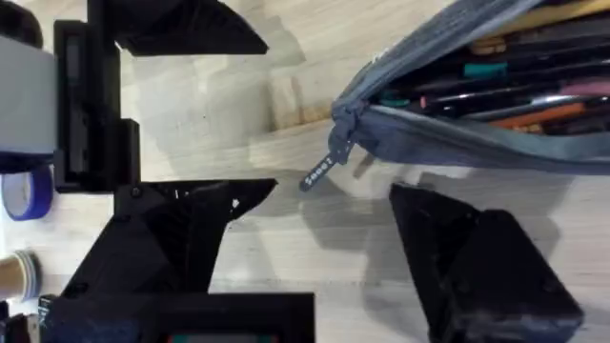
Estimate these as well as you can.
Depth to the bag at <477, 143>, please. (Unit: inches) Somewhere near 6.7 inches.
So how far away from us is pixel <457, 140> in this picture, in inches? 7.0 inches, roughly.
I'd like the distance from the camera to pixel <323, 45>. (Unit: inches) 11.7 inches.
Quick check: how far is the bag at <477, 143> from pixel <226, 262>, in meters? Looks like 0.270 meters.
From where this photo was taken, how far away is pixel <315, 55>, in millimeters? It's about 300 millimeters away.
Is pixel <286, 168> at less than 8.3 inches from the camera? no
